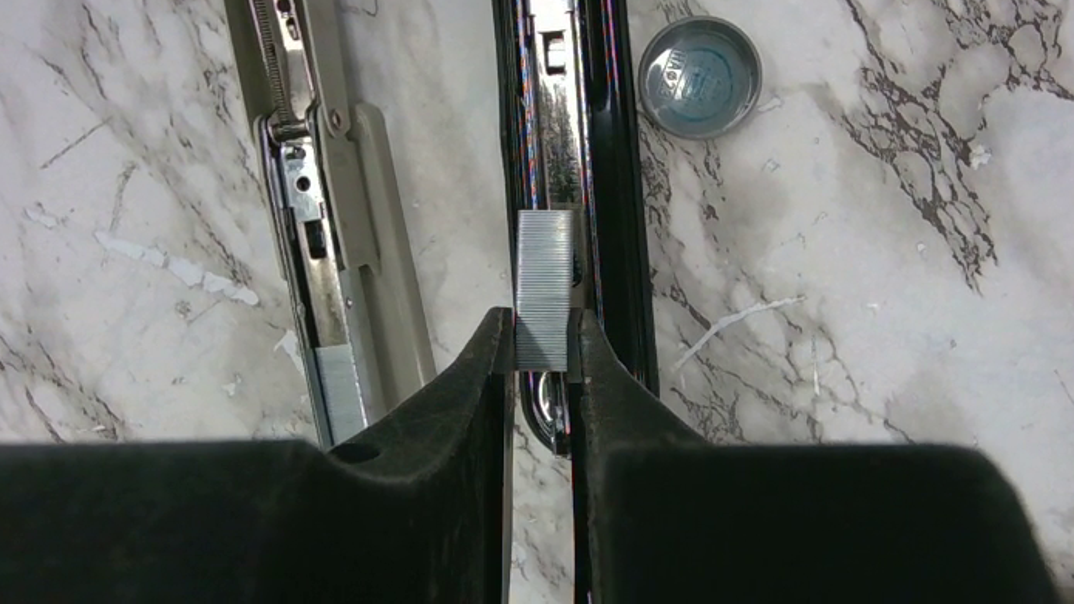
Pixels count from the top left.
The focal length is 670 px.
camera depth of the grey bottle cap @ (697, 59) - 177 millimeters
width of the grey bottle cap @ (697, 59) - 31 millimeters
